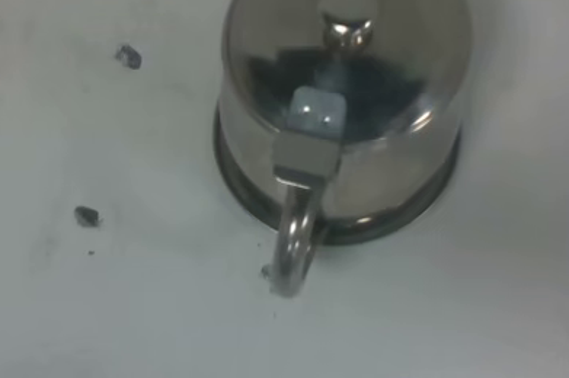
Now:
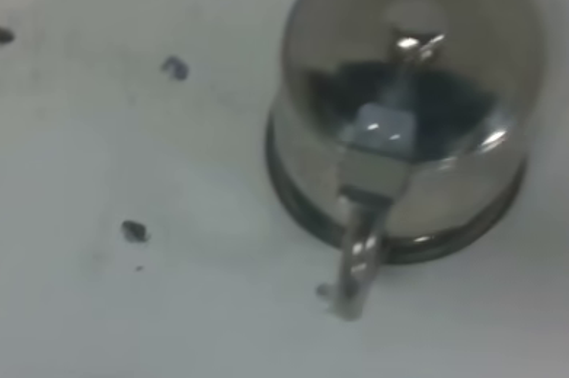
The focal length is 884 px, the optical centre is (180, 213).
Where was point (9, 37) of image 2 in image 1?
out of view
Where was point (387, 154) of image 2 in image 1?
[318, 136]
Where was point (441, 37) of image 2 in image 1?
[370, 23]
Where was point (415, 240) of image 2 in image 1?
[356, 222]
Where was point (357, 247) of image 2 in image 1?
[293, 228]
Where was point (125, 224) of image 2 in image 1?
[78, 210]
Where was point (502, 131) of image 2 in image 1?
[429, 112]
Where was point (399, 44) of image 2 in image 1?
[332, 31]
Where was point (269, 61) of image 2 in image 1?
[220, 51]
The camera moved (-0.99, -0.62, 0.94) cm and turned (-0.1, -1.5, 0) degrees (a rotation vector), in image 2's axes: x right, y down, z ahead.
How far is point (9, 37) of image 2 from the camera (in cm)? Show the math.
Match in image 1: out of view, so can't triangulate
Depth ≈ 37.8 cm
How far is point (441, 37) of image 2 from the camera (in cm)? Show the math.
Match in image 1: (370, 23)
Lens distortion: small
Without the rotation = (370, 23) rotated by (0.1, 1.5, 0) degrees = (394, 20)
Disparity in x = 394 - 441 = -47 px
Pixels from centre = 394 - 180 = 214 px
Depth = (focal length × move right - pixels from centre × move ahead) / disparity = (884 × (-0.99) - 214 × 0.94) / (-47) = (-875.16 - 201.16) / (-47) = -1076.32 / (-47) = 22.9 cm
